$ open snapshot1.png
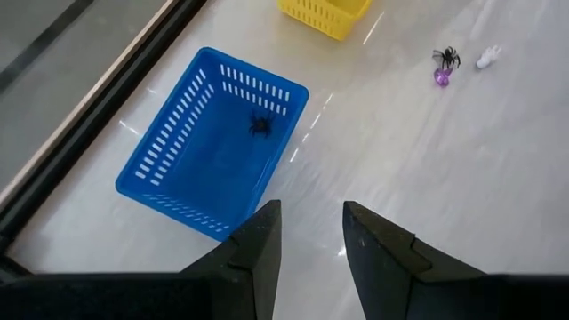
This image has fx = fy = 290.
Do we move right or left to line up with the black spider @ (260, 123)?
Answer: left
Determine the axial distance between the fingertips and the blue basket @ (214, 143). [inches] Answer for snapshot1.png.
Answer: 7.7 inches
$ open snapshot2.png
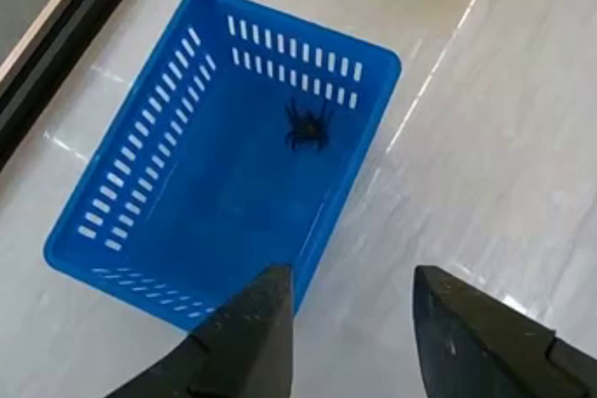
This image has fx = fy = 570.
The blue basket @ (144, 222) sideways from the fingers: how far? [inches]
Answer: left: 3.8 inches
